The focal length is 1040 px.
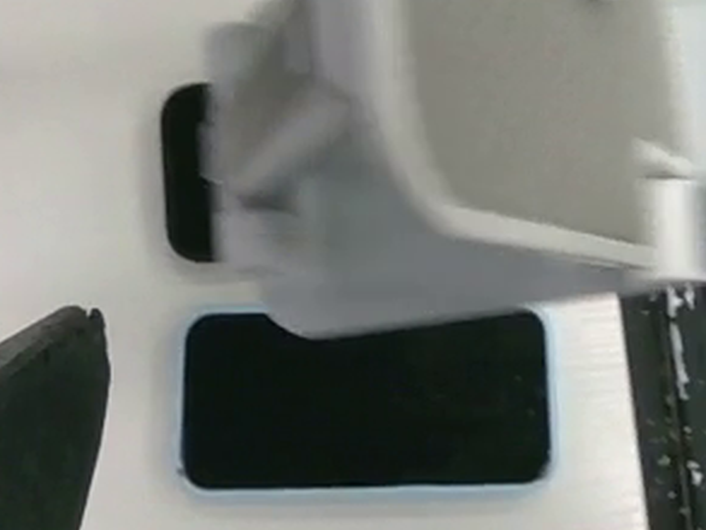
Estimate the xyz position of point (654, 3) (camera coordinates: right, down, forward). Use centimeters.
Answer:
(4.7, -4.0, 15.6)

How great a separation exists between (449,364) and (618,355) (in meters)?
0.069

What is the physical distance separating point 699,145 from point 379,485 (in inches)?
10.97

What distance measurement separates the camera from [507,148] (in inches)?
4.04

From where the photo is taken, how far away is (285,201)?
174mm

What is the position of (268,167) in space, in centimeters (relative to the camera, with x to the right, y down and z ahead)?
(-1.3, -1.5, 16.4)

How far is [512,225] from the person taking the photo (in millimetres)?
100

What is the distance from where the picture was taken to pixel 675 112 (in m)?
0.156

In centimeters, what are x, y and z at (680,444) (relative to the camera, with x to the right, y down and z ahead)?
(13.1, 7.1, 41.3)

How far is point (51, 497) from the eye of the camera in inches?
5.11

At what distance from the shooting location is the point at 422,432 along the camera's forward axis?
41.3 centimetres

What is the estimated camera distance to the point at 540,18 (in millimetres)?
115

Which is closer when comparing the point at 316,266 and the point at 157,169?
the point at 316,266

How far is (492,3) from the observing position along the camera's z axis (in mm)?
105

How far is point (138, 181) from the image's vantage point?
0.447 meters

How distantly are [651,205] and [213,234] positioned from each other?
0.310 metres

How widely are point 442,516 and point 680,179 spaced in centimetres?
29.1

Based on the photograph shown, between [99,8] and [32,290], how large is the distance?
12.5 centimetres
